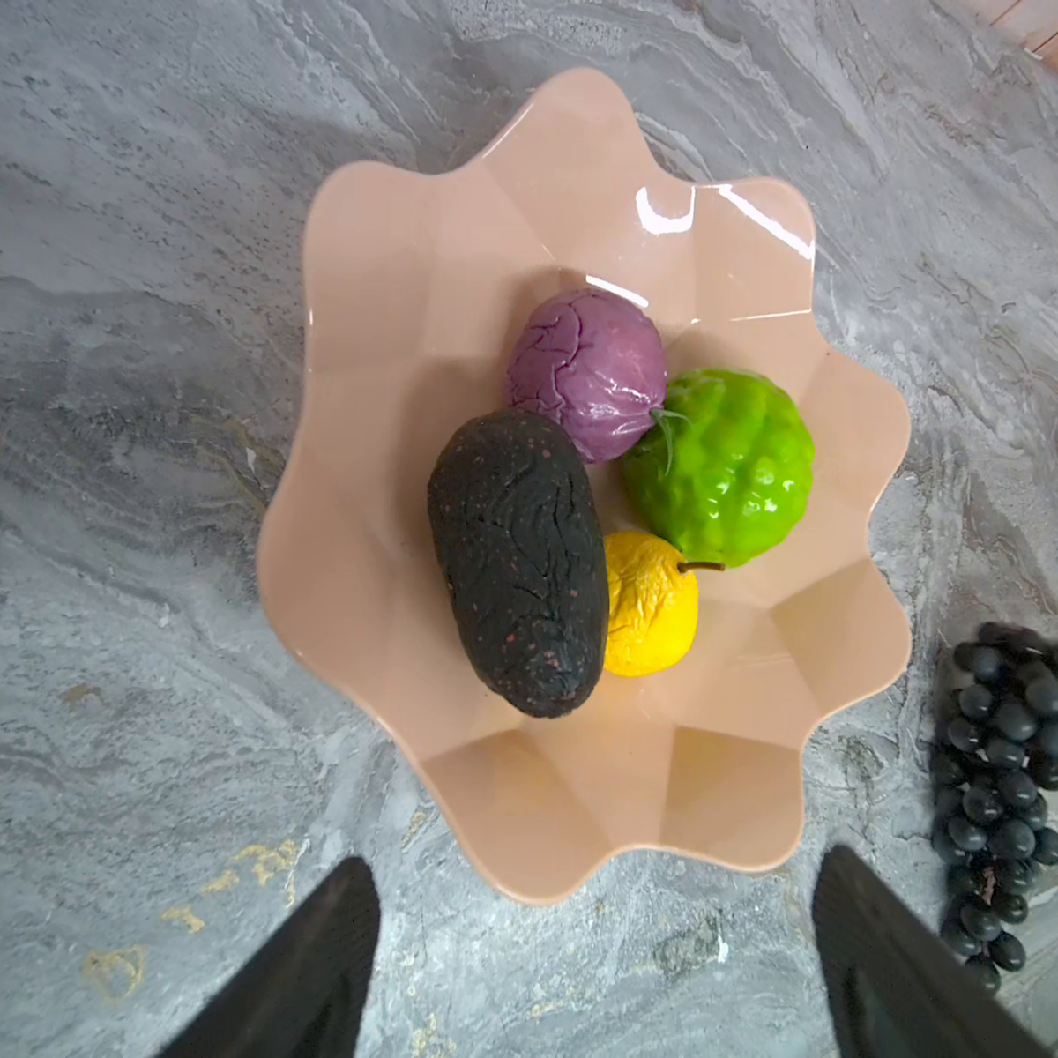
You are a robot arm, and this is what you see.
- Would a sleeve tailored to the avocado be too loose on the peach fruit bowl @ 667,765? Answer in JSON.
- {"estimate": "no"}
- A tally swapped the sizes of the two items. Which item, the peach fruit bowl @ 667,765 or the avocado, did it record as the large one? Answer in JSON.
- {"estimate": "the avocado"}
